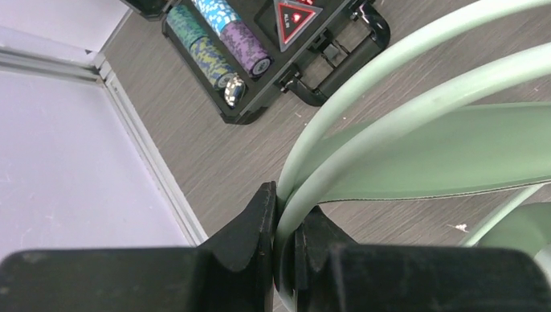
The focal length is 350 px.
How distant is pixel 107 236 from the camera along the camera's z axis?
0.55 meters

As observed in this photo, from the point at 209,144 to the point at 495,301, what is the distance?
545 mm

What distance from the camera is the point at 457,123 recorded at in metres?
0.11

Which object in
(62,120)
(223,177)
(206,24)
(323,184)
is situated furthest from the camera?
(62,120)

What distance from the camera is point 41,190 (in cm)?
51.4

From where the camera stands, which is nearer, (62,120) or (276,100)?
(276,100)

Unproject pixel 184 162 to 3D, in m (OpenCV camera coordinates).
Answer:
(-0.152, 0.010, 0.588)

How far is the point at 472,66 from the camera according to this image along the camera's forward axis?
0.38m

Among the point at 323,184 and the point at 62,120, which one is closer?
the point at 323,184

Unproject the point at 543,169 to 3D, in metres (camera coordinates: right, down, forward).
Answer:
(0.076, 0.004, 0.095)

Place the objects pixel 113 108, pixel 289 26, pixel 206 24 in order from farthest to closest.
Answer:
pixel 113 108, pixel 206 24, pixel 289 26

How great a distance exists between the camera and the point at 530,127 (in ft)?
0.32

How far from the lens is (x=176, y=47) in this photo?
51.7 cm

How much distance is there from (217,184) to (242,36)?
0.23m

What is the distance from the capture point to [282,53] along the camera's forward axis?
43.3 cm

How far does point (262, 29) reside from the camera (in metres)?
0.45

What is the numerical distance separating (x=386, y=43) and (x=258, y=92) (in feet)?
0.56

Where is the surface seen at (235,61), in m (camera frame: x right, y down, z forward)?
(-0.053, -0.128, 0.469)

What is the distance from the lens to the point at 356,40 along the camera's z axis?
42.4 cm

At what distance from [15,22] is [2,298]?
0.71 m

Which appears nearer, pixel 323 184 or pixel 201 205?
pixel 323 184

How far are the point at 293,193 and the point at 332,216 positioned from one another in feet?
1.20

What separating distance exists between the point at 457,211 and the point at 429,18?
0.23m
